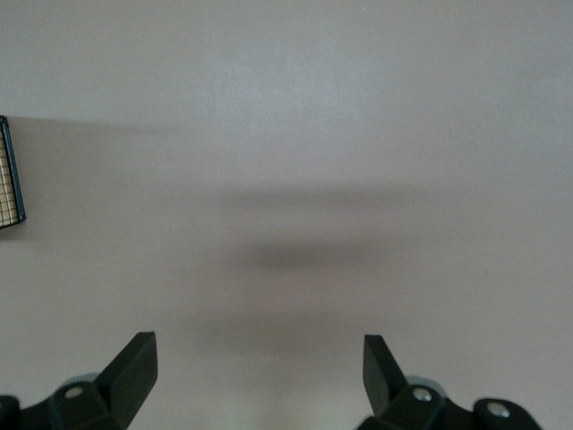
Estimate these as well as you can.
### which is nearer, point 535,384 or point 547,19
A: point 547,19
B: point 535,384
A

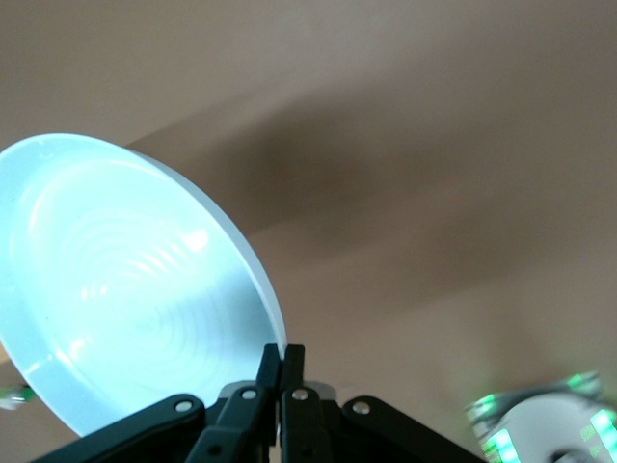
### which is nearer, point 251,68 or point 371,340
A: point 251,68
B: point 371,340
A

